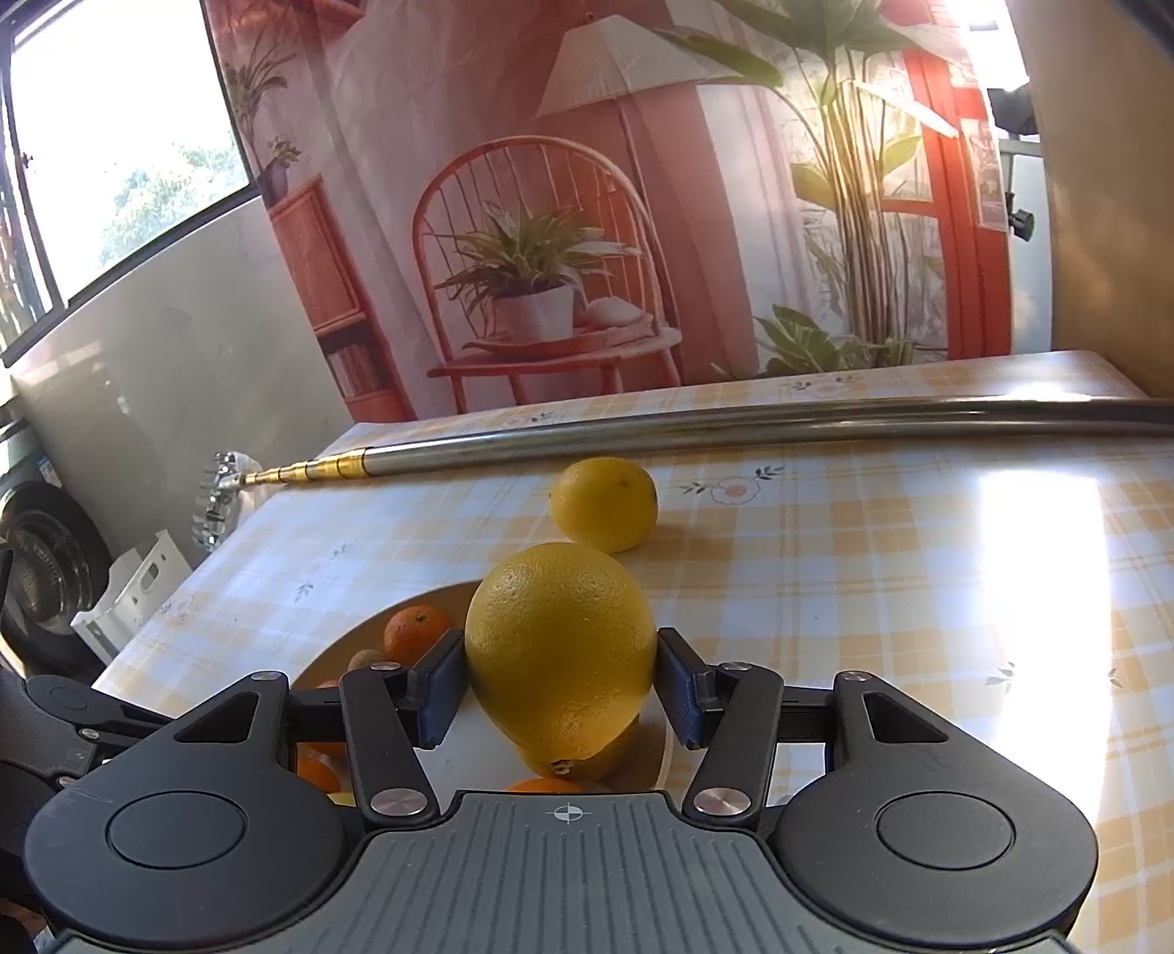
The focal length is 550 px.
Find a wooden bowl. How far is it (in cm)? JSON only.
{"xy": [475, 759], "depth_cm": 21.9}
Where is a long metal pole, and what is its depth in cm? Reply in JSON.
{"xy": [894, 419], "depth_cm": 31.4}
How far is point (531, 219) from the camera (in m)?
0.73
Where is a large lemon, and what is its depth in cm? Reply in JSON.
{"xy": [560, 630], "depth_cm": 11.6}
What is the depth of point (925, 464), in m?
0.29
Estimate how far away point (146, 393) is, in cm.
109.5
